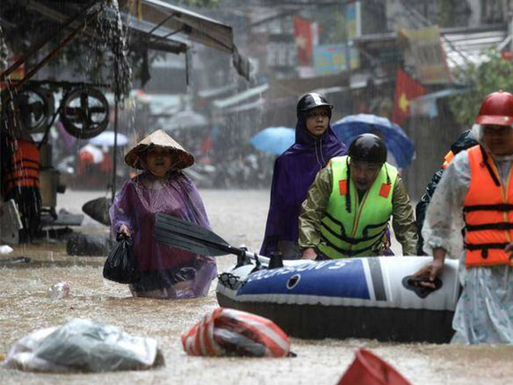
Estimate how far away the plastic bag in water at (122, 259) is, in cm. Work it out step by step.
Edges: (120, 233), (120, 283)
Real size ≈ 39.0 cm
Size in pixels = 283 − 233 = 50 px
Focal length ≈ 2240 px
Depth = focal length × real size / size in pixels = 2240 × 39.0 / 50 = 1747.2 cm
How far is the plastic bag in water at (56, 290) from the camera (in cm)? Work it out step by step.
Edges: (46, 291), (69, 291)
Real size ≈ 18.7 cm
Size in pixels = 69 − 46 = 23 px
Depth = focal length × real size / size in pixels = 2240 × 18.7 / 23 = 1821.2 cm
